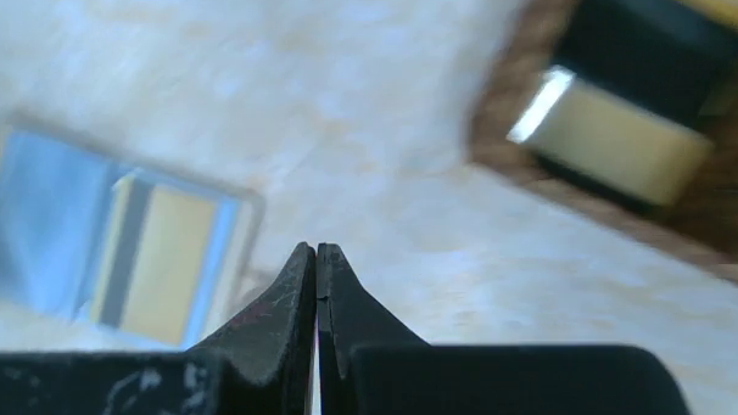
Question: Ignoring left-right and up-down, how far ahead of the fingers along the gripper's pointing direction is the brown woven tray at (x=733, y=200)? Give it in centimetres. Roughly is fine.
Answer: 5

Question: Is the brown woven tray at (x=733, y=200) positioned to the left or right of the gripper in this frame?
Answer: right

